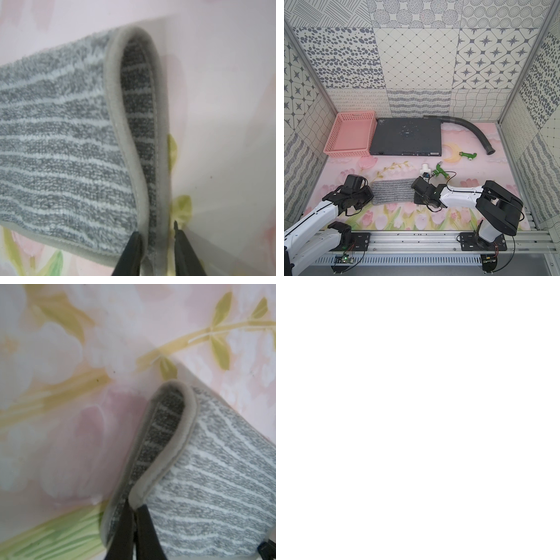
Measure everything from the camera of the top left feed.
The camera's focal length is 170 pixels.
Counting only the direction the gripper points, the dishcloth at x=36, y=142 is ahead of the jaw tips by 42mm.
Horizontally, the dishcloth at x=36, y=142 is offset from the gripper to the left.
